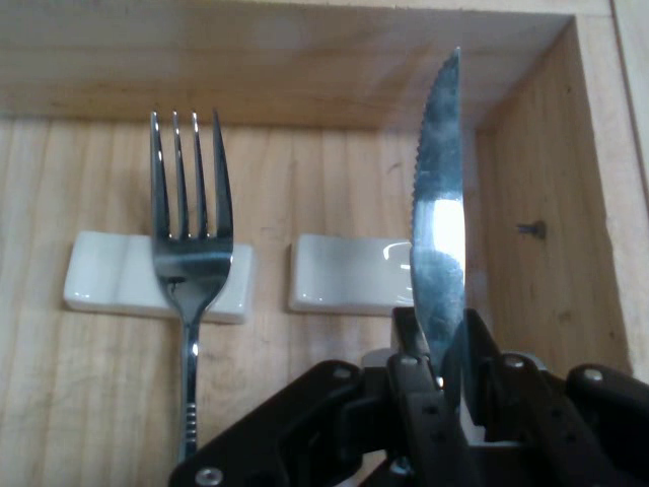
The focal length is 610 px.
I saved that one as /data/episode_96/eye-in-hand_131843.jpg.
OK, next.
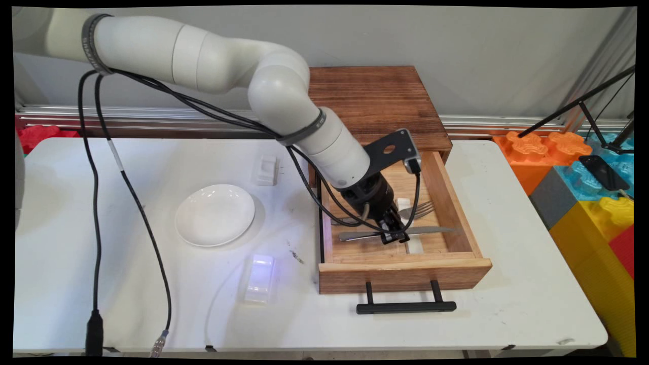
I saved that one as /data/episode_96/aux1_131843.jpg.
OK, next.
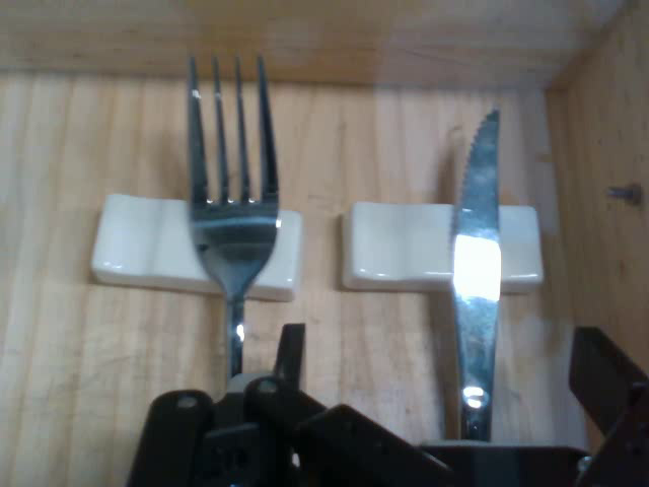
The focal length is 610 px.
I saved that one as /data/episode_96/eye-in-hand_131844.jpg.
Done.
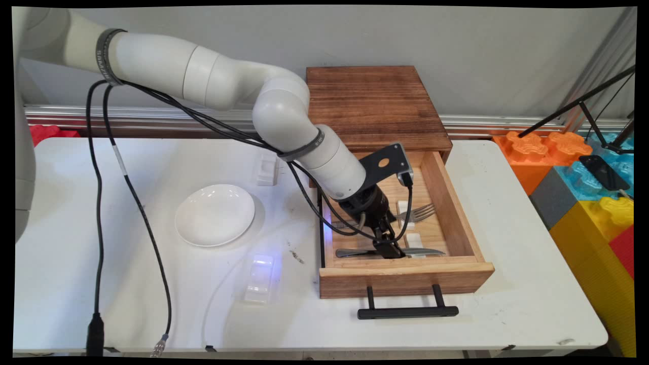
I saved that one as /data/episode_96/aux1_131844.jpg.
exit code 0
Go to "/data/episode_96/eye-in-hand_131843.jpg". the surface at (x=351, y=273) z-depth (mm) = 260
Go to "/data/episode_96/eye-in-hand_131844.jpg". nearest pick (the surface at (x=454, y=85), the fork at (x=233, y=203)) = fork at (x=233, y=203)
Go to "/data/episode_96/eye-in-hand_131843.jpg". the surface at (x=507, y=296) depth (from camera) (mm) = 269
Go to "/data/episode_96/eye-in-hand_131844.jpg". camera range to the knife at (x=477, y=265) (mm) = 229
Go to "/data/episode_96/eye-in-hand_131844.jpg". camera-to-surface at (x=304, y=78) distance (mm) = 264
